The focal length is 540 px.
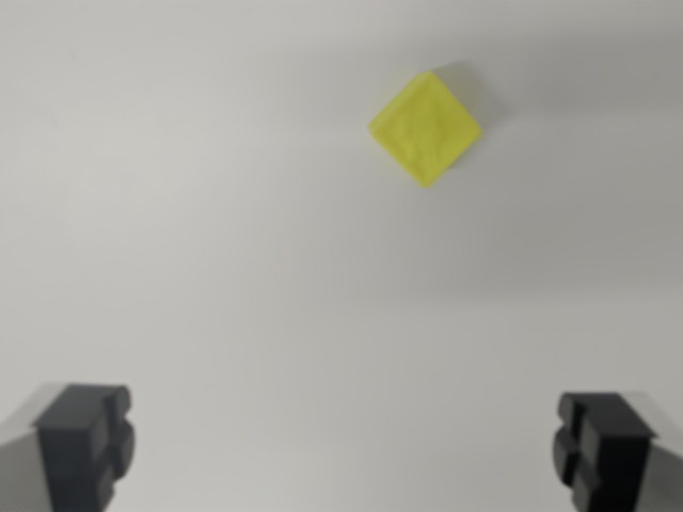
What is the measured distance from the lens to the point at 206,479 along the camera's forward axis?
488 mm

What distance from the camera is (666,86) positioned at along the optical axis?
0.399 meters

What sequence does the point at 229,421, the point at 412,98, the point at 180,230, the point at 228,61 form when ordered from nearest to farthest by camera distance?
1. the point at 412,98
2. the point at 228,61
3. the point at 180,230
4. the point at 229,421

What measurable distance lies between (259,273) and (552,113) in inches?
10.04

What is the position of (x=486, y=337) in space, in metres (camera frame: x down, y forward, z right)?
(0.067, 0.457, 0.115)

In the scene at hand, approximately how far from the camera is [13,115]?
0.393m

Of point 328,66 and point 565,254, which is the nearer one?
point 328,66

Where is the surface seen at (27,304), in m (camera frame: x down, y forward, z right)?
(0.037, 0.435, -0.258)

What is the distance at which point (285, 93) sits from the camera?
39.5 centimetres

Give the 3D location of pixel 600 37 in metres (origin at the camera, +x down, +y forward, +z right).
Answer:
(-0.158, 0.390, 0.179)

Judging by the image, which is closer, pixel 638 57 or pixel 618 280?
pixel 638 57

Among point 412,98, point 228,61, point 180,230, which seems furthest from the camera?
point 180,230

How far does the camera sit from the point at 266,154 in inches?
16.01

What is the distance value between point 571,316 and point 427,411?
0.481ft

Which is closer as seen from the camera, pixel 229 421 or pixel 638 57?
pixel 638 57

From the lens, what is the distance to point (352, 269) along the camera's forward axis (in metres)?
0.435

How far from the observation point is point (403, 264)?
436mm

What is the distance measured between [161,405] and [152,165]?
0.672 ft

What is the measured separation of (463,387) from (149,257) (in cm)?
28.3

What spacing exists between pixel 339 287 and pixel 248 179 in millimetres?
112

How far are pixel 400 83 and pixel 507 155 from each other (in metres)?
0.098

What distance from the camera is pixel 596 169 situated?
0.417 metres

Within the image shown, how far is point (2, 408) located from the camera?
46.1cm
